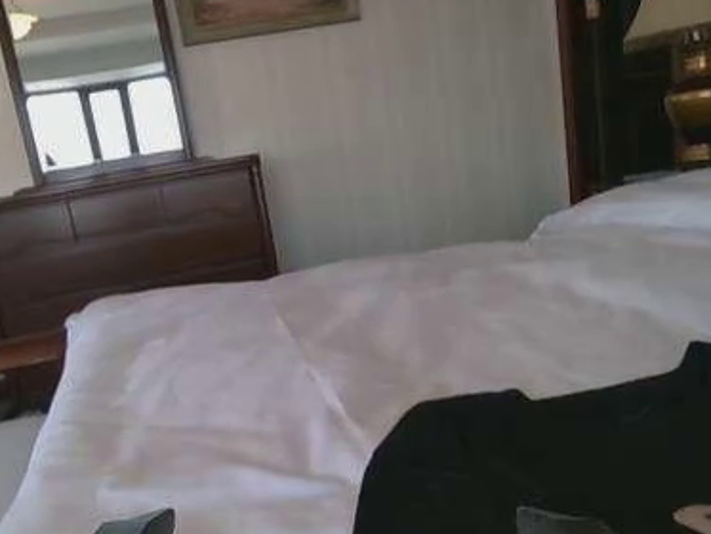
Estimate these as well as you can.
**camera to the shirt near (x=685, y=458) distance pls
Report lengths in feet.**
roughly 1.6 ft

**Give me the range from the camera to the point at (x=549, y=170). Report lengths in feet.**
roughly 12.4 ft

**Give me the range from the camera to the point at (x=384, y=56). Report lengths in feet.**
roughly 11.6 ft

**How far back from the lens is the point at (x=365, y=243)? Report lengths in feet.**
roughly 11.8 ft

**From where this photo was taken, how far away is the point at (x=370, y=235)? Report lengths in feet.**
roughly 11.8 ft

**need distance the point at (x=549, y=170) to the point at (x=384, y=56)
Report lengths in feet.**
roughly 3.2 ft

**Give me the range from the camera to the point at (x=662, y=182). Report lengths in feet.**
roughly 5.6 ft

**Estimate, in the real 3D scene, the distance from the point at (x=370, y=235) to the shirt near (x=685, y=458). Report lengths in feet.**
roughly 10.2 ft

